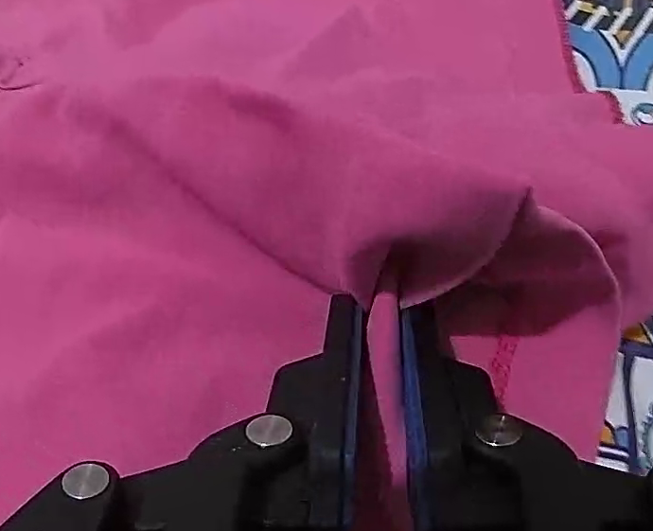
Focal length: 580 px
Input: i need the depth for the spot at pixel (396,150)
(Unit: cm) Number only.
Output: 11.0
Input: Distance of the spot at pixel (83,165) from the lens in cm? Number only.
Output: 12.7
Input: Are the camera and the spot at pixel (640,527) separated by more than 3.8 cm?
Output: yes
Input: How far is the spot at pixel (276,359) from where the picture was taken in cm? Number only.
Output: 11.6
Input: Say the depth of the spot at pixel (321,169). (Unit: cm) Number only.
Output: 11.5
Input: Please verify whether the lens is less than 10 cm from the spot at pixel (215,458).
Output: yes
